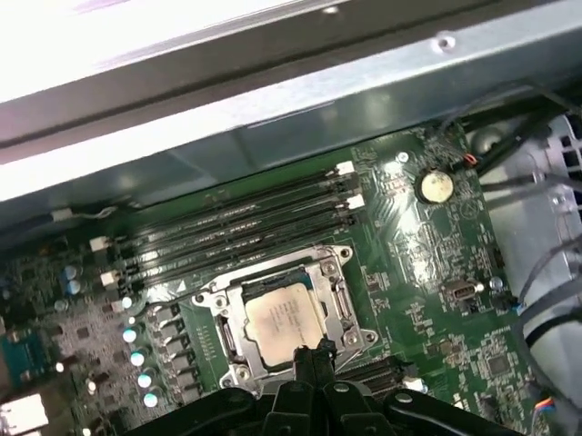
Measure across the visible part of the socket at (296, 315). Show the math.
Actual size ≈ 8.4 cm
Edge pixels: (220, 337), (351, 300)
Apparent size = sqrt((351 - 220)^2 + (337 - 300)^2) = 136 px
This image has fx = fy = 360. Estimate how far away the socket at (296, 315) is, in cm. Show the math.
Distance = focal length * actual size / apparent size = 360 * 8.4 / 136 = 22.2 cm
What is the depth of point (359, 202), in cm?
21.0
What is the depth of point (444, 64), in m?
0.075
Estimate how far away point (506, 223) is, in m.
0.246
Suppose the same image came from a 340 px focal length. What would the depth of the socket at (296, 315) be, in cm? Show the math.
Distance = focal length * actual size / apparent size = 340 * 8.4 / 136 = 21.0 cm
